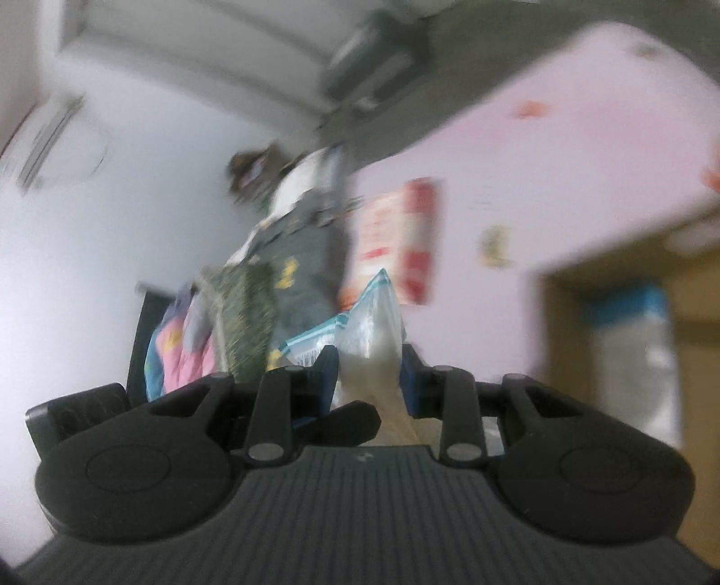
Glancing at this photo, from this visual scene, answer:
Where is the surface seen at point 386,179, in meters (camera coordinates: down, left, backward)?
(-0.189, -0.036, -0.592)

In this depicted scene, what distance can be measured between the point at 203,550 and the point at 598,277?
0.871 ft

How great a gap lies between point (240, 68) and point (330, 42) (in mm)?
709

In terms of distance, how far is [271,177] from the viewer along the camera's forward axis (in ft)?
8.410

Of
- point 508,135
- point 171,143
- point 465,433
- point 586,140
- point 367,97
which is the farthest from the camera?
point 171,143

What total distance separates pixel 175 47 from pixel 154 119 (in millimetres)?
618

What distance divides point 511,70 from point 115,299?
281.5cm

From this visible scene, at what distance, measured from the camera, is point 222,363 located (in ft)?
2.422

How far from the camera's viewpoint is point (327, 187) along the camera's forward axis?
2.349ft

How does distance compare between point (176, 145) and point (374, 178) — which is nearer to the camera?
point (374, 178)

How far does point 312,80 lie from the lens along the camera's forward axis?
2122 millimetres

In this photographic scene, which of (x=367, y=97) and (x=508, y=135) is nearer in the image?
(x=508, y=135)

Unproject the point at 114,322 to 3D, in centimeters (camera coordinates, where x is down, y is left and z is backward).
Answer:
(29.9, 190.6, -199.8)

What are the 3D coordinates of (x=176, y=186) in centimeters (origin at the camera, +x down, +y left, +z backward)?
(-76.9, 151.8, -230.0)

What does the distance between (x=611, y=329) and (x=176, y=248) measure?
2.738 meters

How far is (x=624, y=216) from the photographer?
9.16 inches

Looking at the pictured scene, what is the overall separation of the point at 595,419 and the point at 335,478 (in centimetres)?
6.0

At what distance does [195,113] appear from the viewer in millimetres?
2205

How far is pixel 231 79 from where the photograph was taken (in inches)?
81.77

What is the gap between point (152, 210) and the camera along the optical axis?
220.6 cm

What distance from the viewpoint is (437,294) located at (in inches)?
16.14

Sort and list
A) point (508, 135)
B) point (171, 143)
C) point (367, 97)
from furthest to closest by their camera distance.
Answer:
1. point (171, 143)
2. point (367, 97)
3. point (508, 135)

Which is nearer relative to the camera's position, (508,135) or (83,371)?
(508,135)
